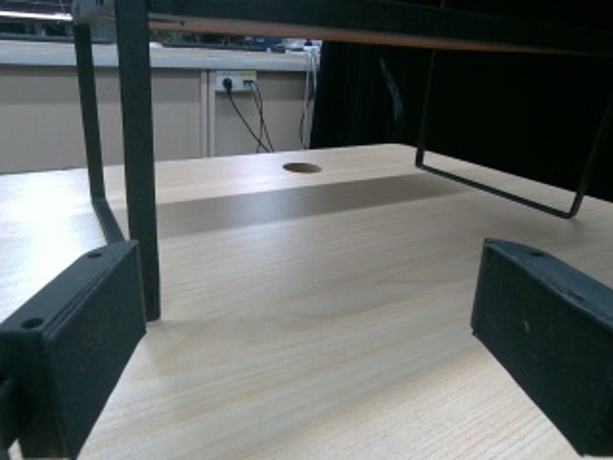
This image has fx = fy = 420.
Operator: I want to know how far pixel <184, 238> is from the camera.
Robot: 36.4 centimeters
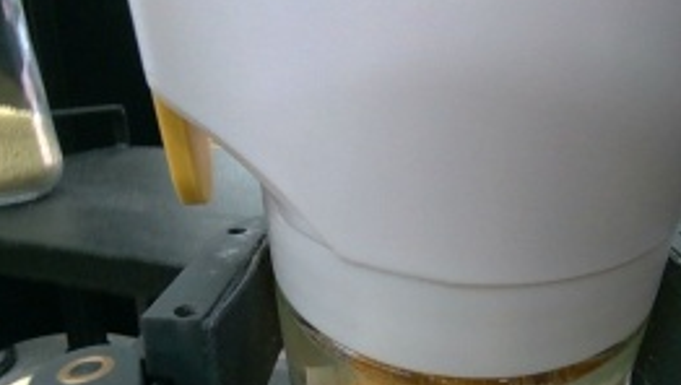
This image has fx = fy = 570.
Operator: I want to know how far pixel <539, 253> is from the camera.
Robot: 6.1 centimeters
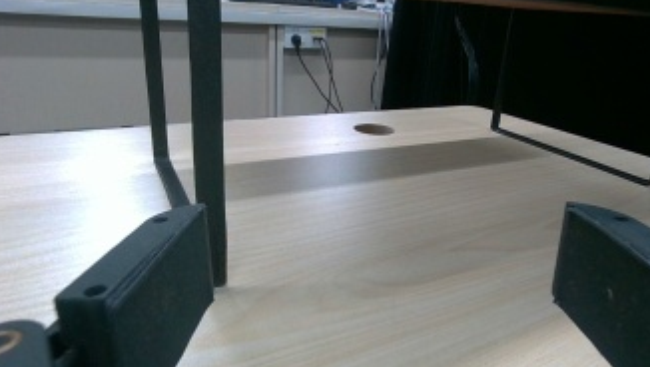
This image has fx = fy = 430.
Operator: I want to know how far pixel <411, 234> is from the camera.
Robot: 33.0 centimeters
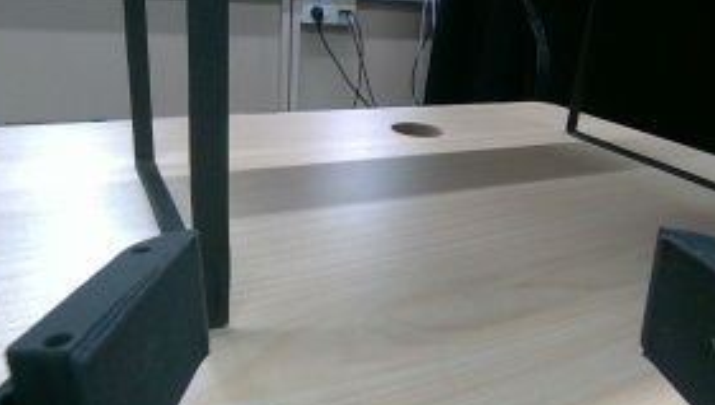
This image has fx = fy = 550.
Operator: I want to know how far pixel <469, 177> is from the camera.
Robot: 48.8 centimeters
